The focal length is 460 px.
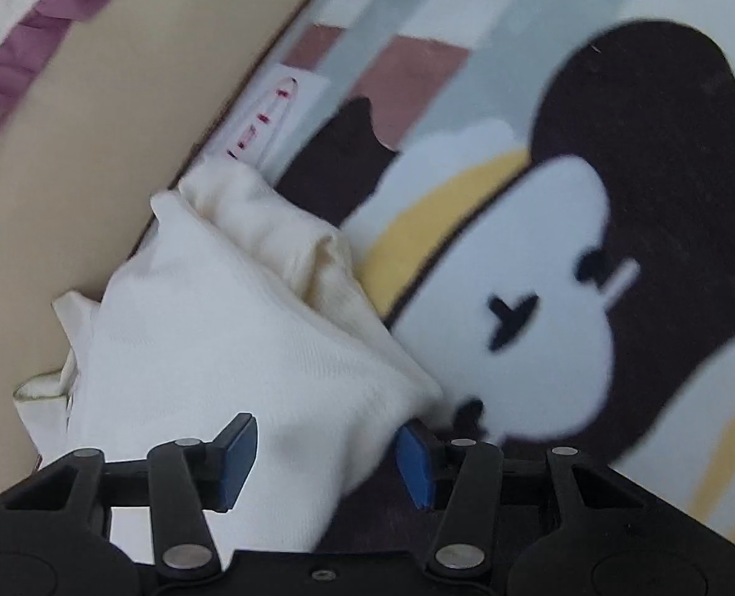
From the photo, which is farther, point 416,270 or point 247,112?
point 247,112

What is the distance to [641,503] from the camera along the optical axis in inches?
2.66

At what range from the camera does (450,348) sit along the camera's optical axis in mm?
168

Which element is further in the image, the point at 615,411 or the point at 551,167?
the point at 551,167

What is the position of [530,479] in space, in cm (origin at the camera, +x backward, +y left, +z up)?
(-8.5, -3.4, -3.6)

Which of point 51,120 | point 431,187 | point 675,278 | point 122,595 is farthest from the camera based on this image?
point 51,120

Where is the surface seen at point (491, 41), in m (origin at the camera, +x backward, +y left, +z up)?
(-0.205, -0.066, 0.131)

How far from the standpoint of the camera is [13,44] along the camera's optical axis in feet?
0.826

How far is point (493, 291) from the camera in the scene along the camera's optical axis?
164 millimetres

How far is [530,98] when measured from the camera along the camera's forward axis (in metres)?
0.180

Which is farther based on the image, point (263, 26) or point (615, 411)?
point (263, 26)

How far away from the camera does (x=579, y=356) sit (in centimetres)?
13.6

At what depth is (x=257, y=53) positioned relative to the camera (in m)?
0.387

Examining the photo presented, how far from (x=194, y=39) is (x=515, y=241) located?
349 millimetres

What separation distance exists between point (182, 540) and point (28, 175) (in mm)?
421

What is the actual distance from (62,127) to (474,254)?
37.2 cm

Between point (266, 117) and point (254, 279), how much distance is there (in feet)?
0.626

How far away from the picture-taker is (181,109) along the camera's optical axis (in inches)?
15.01

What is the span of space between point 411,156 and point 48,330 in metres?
0.435

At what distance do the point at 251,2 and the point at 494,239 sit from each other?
34.7cm

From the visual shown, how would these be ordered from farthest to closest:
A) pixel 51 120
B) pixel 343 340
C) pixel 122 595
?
1. pixel 51 120
2. pixel 343 340
3. pixel 122 595

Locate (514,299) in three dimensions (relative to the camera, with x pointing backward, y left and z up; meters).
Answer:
(-0.158, -0.052, 0.000)

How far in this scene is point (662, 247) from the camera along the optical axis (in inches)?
5.04
